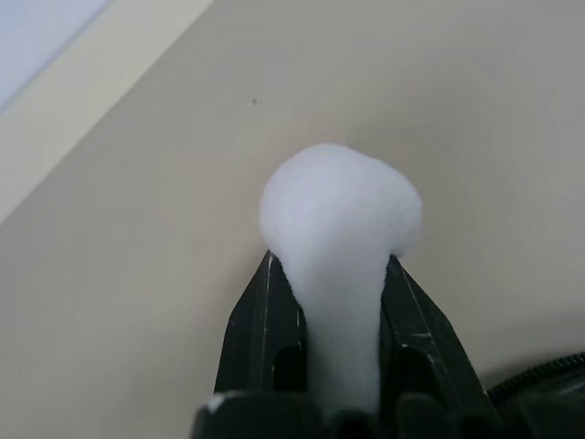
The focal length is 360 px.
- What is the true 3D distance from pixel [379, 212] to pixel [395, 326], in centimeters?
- 2.2cm.
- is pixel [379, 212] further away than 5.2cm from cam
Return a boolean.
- True
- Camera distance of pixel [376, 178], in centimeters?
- 7.3cm.
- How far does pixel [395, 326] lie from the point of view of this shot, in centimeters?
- 6.2cm.
